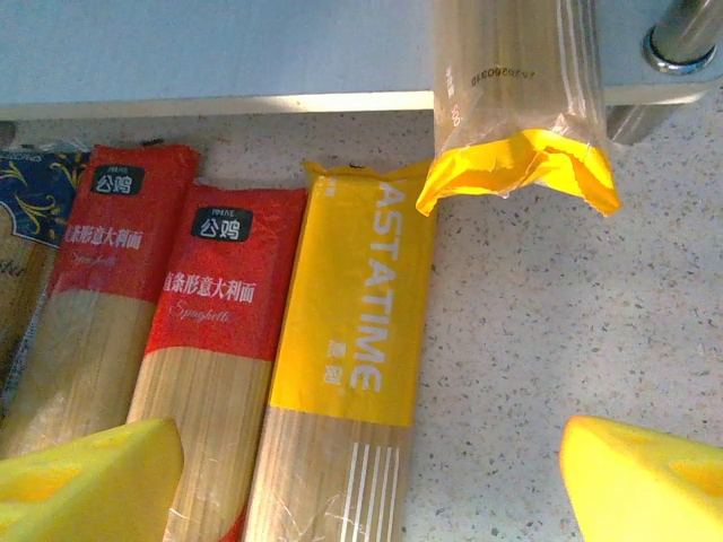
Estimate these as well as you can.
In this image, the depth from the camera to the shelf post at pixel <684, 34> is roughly 19.0 cm.
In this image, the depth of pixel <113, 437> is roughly 8.1 cm.
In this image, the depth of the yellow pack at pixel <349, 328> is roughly 23.1 cm.
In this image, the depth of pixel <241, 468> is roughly 23.2 cm.
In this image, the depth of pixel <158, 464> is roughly 8.4 cm.
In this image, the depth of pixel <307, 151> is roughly 29.9 cm.
